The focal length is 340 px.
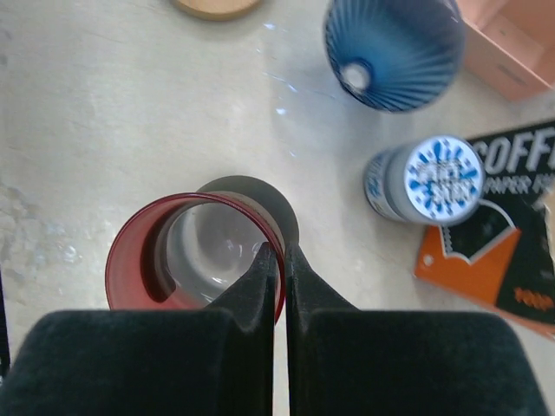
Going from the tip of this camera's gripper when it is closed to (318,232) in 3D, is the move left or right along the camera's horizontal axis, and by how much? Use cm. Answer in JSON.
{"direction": "right", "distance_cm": 3.2}

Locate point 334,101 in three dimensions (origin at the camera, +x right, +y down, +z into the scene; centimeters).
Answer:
(4.4, -9.6, 29.5)

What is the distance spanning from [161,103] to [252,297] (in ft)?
0.781

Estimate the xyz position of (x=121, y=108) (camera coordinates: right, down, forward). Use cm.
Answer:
(-13.0, -8.4, 27.2)

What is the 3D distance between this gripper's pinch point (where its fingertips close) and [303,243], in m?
0.149

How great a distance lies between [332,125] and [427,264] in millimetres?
146

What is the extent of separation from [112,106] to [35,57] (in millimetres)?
67

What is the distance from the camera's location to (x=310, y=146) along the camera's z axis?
11.59 inches

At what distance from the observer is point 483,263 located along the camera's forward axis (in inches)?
9.35

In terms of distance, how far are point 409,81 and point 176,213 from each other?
19.5 centimetres

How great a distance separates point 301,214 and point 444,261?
0.123 meters

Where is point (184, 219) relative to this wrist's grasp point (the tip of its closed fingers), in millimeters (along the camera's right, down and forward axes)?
(-52, -12, 32)

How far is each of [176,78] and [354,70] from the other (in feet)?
0.496

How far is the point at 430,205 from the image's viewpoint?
23.7 centimetres

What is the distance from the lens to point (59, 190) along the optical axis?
0.881 feet

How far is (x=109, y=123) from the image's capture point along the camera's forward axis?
0.271m

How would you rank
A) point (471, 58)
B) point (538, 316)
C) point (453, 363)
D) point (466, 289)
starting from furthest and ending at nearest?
1. point (471, 58)
2. point (466, 289)
3. point (538, 316)
4. point (453, 363)

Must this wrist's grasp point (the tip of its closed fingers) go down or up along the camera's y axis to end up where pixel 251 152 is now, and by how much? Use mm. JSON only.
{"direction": "up", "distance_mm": 67}

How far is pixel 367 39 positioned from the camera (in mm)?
273

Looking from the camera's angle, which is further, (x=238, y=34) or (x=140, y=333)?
(x=238, y=34)

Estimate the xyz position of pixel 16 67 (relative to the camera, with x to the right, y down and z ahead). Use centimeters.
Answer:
(-20.6, -11.3, 26.1)

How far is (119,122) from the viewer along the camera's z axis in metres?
0.272

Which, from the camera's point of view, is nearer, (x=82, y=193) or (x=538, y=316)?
(x=538, y=316)

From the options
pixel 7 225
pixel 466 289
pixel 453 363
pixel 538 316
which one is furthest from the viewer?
pixel 7 225

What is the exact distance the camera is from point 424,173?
0.772 feet

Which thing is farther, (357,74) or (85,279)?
(357,74)

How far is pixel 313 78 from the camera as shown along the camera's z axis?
292 mm
